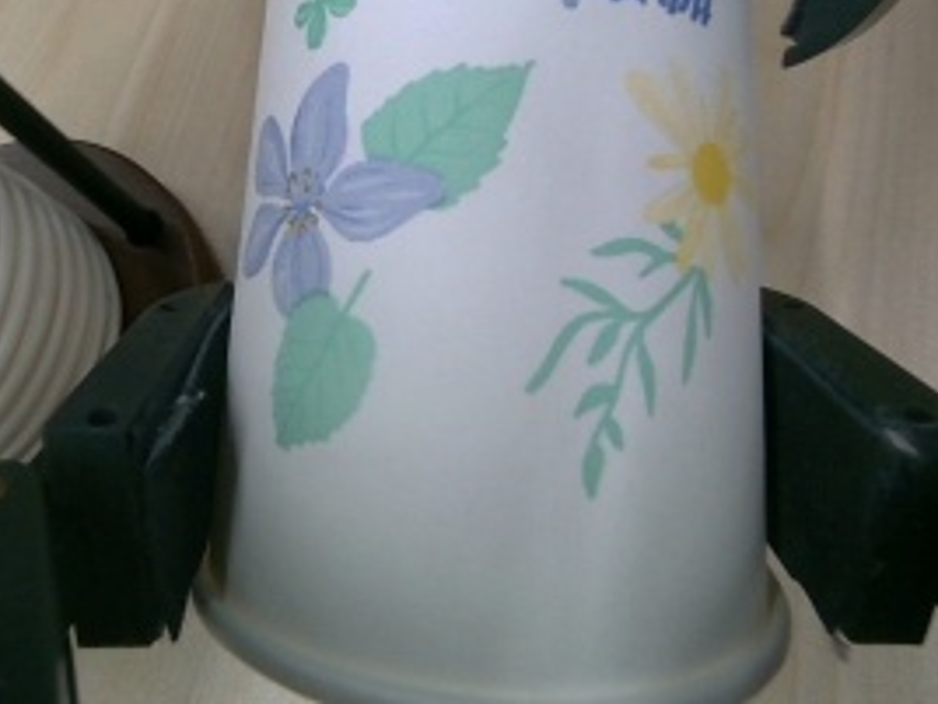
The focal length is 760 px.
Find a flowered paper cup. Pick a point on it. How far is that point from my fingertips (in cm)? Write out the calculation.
Where the fingertips would meet: at (464, 334), depth ~ 11.4 cm
Flowered paper cup: at (488, 544), depth ~ 5.5 cm
Ahead = object depth - fingertip depth = 5.5 - 11.4 = -5.9 cm
Right of the fingertips ~ -0.3 cm
Down from the fingertips ~ 1.1 cm
Distance = sqrt(ahead**2 + right**2 + down**2) = sqrt((-5.9)**2 + (-0.3)**2 + 1.1**2) = 6.0 cm
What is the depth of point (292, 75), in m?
0.067
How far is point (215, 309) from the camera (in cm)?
8.3
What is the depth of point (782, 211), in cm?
15.4
